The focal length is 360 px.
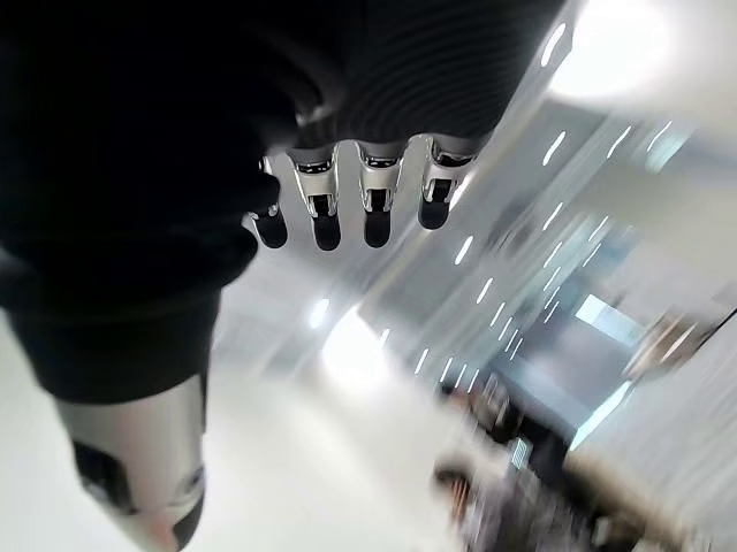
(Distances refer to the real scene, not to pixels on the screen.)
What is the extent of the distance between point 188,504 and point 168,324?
46 mm

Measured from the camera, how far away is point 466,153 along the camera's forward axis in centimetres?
11.2

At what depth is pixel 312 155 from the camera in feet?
0.43

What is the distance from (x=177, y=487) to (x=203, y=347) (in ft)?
0.10

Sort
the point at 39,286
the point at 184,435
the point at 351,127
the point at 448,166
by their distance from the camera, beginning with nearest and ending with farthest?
the point at 39,286 → the point at 184,435 → the point at 351,127 → the point at 448,166

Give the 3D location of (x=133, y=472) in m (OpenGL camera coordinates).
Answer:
(-0.038, -0.031, -0.064)

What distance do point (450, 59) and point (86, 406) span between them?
0.288 feet

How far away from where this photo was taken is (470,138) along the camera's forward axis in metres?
0.09

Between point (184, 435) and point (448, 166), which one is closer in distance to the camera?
point (184, 435)

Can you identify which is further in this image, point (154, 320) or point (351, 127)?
point (351, 127)

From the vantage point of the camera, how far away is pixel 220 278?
60 millimetres

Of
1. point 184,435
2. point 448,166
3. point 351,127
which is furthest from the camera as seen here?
point 448,166

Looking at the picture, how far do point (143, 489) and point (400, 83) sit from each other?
93 mm

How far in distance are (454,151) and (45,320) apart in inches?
4.11

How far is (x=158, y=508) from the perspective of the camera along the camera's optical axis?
7.0 cm

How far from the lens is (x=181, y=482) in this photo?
72 mm

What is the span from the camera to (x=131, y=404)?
0.06m

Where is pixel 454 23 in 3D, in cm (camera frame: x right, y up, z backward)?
(1.8, 4.6, -6.2)

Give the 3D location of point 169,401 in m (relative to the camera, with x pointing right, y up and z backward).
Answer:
(-0.031, -0.019, -0.063)

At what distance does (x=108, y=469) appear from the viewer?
0.06 m

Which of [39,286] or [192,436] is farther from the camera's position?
[192,436]

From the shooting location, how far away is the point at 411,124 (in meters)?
0.09

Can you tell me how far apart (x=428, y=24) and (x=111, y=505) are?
0.11 metres
